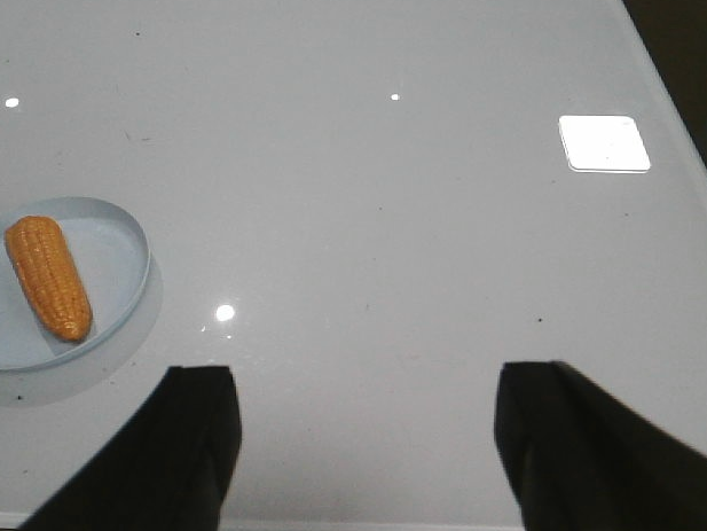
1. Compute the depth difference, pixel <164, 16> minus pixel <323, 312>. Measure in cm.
28.2
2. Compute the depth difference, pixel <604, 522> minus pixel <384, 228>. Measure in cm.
-47.7
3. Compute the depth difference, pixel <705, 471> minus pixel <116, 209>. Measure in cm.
-48.5
